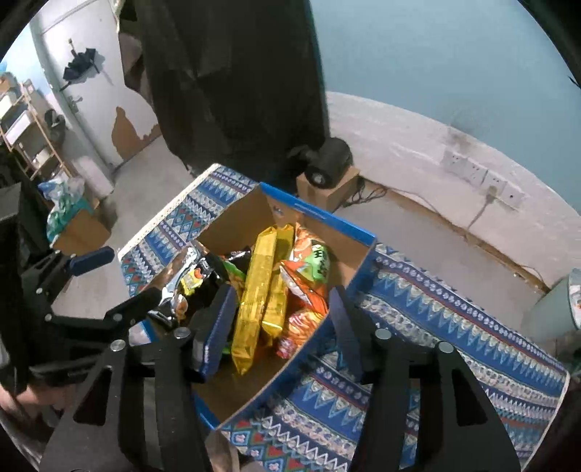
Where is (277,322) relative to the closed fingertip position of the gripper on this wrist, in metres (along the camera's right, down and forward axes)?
(-0.006, 0.071, 0.134)

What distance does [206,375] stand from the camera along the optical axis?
0.07m

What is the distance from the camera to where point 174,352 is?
66 millimetres

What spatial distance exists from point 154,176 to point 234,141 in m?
1.23

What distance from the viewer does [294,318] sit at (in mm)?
277

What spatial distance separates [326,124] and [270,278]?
795mm

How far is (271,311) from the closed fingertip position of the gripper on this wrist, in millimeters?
158

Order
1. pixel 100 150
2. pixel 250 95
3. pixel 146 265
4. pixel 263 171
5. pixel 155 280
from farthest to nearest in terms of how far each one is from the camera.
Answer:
pixel 100 150, pixel 263 171, pixel 250 95, pixel 146 265, pixel 155 280

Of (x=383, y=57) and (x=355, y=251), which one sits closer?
(x=355, y=251)

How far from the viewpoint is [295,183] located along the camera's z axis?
934 millimetres

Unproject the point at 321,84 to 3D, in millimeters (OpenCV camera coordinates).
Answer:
(155, -583, 720)

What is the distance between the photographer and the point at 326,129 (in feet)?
2.86

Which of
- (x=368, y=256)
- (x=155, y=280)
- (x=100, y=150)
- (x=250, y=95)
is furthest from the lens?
(x=100, y=150)

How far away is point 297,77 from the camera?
62.0 cm

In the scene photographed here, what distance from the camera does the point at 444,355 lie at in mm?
58

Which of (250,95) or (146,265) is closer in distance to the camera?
(146,265)

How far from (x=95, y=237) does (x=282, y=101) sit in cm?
138.8

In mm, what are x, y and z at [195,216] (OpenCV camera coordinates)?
(-215, -46, 536)

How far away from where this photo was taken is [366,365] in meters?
0.06

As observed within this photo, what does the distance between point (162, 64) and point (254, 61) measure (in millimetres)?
266

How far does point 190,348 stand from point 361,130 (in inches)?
35.91

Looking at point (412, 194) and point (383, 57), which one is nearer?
point (383, 57)

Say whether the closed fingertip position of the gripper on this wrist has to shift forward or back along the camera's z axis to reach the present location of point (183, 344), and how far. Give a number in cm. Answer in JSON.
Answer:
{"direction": "back", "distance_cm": 5.8}

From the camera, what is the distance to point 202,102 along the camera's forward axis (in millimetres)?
489

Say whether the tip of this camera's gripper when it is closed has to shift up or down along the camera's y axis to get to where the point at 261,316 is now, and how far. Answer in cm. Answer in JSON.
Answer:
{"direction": "down", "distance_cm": 6.4}

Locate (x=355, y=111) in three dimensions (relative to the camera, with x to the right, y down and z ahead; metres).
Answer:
(0.284, -0.475, 0.734)

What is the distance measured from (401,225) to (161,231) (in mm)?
853
